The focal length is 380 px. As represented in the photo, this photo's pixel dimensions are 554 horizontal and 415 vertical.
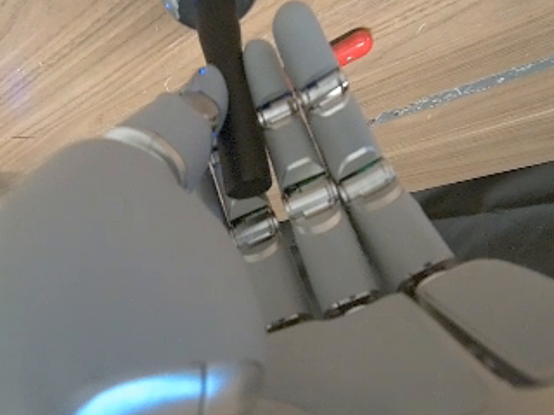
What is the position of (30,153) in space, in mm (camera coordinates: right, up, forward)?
(-250, 50, 368)

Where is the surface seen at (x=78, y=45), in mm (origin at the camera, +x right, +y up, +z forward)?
(-129, 96, 244)

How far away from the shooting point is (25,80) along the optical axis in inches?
10.53

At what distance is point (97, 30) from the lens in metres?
0.23

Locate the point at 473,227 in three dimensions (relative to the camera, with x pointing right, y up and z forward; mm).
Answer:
(272, -28, 575)

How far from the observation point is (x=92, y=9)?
0.719 ft

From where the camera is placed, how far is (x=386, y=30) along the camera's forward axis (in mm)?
270

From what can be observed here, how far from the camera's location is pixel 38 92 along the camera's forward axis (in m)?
0.28

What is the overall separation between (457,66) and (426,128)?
0.330ft

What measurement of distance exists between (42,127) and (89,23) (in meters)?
0.14

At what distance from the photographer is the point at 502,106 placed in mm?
386

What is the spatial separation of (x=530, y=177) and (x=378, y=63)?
1.220 feet

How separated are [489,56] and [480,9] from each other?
5.6 cm

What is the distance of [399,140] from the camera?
436mm

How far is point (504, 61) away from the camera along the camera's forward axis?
12.57 inches

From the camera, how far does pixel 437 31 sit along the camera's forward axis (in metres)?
0.28
